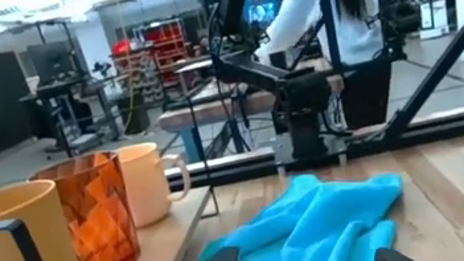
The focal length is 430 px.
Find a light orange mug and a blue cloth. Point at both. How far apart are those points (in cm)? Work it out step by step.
Light orange mug: at (147, 186), depth ≈ 53.6 cm
Blue cloth: at (312, 239), depth ≈ 48.1 cm
Offset in the image plane ≈ 21.1 cm
Depth offset = 53.6 - 48.1 = 5.5 cm
Distance = √(offset in the image plane² + depth offset²) = √(21.1² + 5.5²) = 21.8 cm
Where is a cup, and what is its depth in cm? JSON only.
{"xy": [85, 176], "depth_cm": 40.8}
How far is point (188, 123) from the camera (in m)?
1.713
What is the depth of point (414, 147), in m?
0.740
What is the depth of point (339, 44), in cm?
70.5
